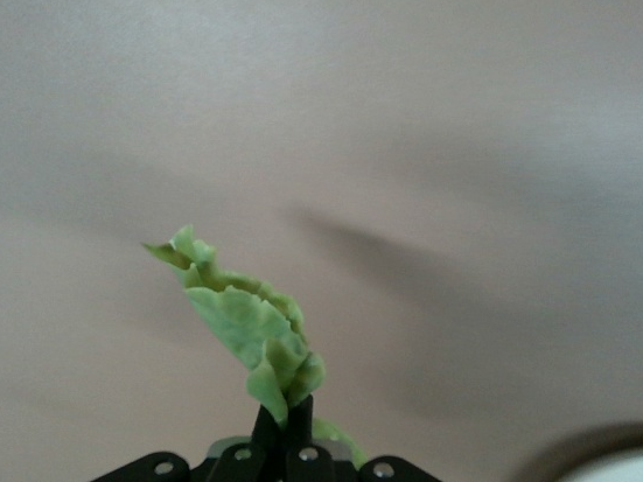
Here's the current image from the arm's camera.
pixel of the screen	not in view
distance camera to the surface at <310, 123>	27.5 cm
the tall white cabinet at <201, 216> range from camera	not in view
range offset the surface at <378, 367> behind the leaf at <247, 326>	18.7 cm
